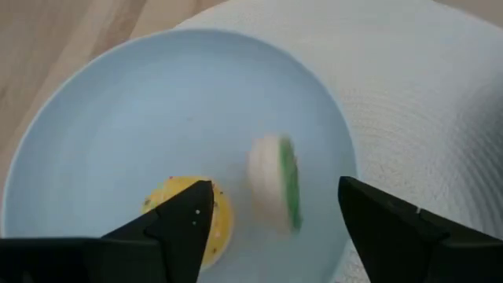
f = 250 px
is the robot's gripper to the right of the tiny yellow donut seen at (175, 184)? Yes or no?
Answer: yes
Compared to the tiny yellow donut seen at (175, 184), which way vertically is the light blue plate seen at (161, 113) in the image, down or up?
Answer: up
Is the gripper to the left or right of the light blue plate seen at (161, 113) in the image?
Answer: right
